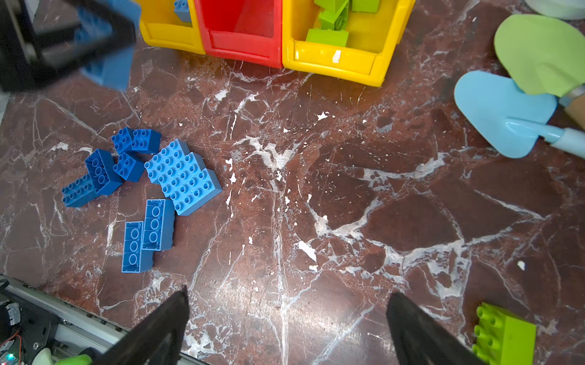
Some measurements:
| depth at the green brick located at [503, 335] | 17 cm |
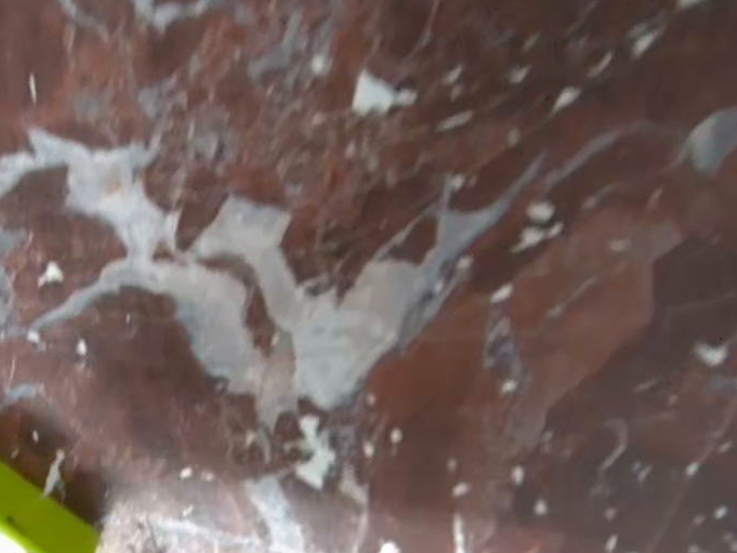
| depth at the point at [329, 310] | 13 cm |
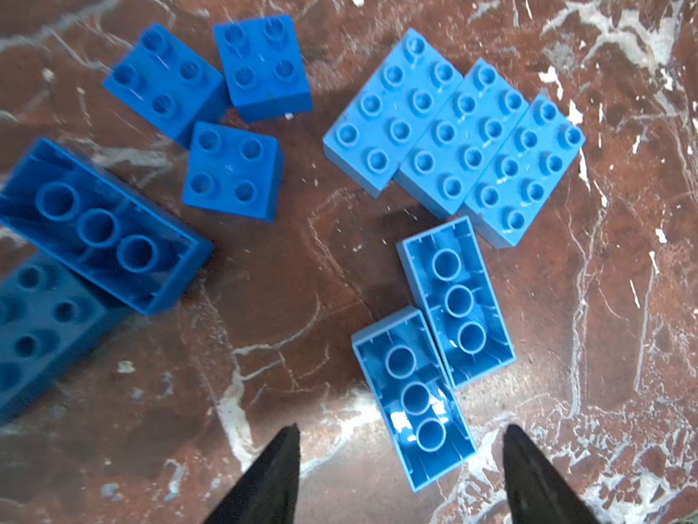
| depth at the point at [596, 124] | 17 cm |
